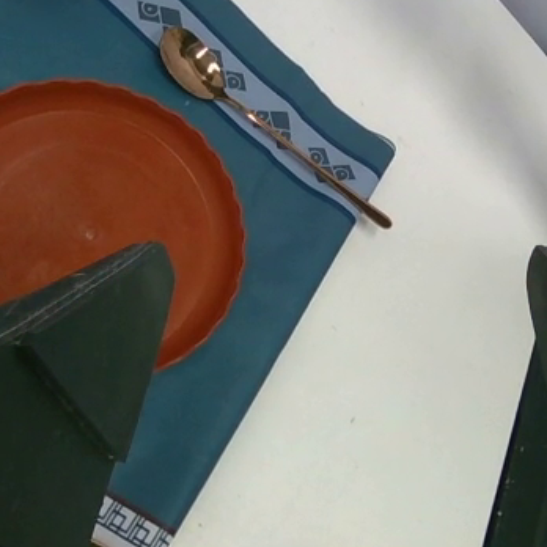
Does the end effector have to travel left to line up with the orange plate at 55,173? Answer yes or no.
yes
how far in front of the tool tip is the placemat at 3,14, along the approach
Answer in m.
0.223 metres
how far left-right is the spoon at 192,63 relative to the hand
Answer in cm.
11.4 centimetres to the left
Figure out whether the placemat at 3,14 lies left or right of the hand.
left
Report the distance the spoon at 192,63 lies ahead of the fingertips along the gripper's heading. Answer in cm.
24.0 centimetres
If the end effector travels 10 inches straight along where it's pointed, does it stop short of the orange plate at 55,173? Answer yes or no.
no
